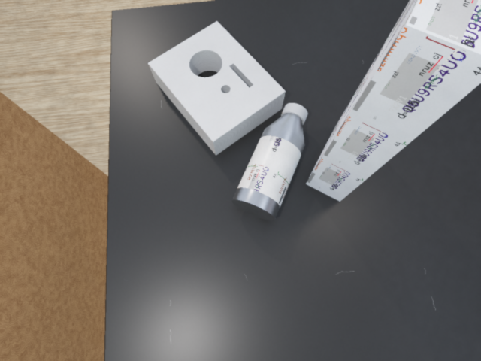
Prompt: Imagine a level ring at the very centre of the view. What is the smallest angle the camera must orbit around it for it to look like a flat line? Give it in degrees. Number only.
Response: 72

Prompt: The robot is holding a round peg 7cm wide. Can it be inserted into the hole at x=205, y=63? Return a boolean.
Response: False

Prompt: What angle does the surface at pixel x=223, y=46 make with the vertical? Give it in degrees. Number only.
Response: 90

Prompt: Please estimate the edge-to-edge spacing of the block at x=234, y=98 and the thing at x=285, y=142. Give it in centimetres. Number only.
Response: 1

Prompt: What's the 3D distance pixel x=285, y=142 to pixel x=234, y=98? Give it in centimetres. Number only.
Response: 9

